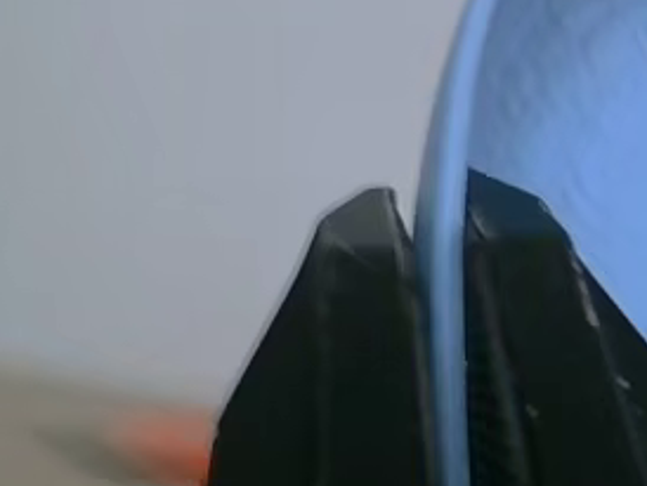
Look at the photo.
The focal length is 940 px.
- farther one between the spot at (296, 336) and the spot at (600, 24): The spot at (600, 24)
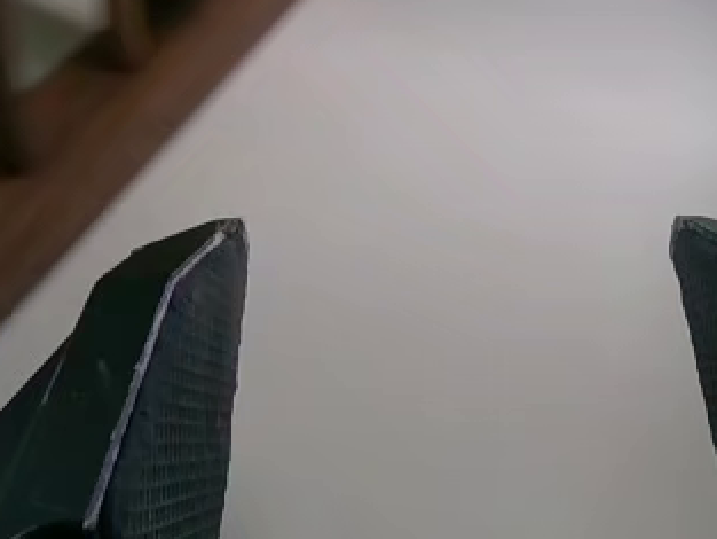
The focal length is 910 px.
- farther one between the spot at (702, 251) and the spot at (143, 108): The spot at (143, 108)
